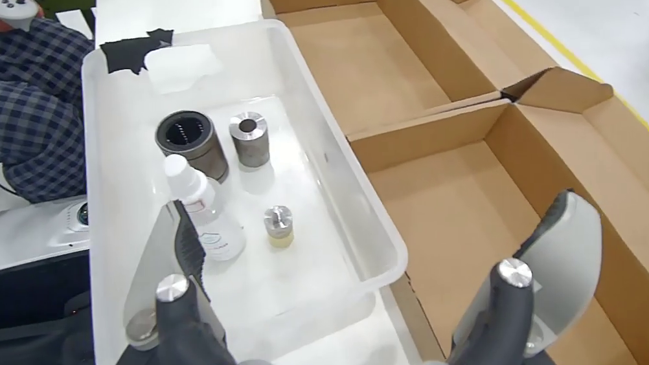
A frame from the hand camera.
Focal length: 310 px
* **distance the bottle near 202,213 to the tray near 335,137:** 0.119 m
* **the cylinder near 250,140 width, estimated:** 0.036 m
* **real length of the cylinder near 250,140:** 0.061 m
* **the bottle near 202,213 depth:** 0.223 m
